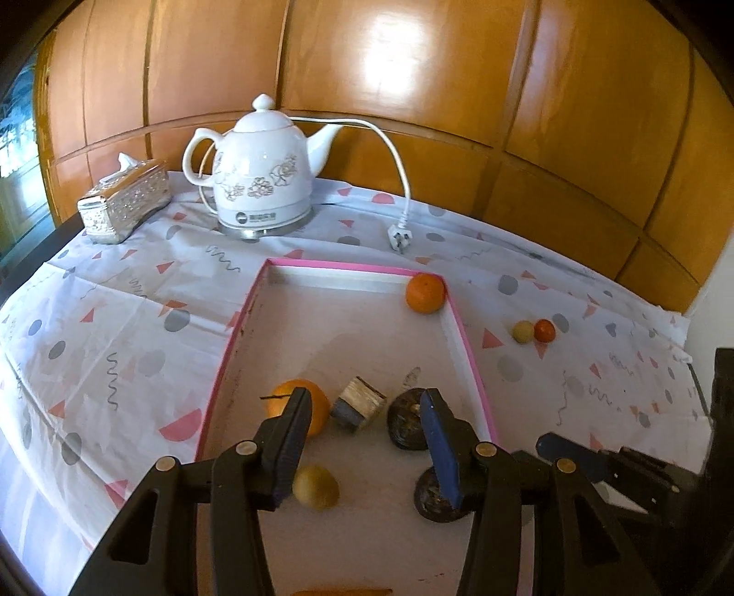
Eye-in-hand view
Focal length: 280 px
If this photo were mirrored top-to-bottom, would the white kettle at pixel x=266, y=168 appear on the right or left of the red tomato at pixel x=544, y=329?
Left.

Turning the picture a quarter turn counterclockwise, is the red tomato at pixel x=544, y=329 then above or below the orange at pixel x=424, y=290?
Above.

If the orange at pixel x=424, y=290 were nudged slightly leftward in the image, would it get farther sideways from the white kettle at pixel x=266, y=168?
No.

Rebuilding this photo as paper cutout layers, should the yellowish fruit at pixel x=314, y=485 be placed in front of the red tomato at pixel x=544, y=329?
Yes.

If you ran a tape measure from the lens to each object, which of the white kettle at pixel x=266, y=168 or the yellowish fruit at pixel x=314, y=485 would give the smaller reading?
The yellowish fruit.

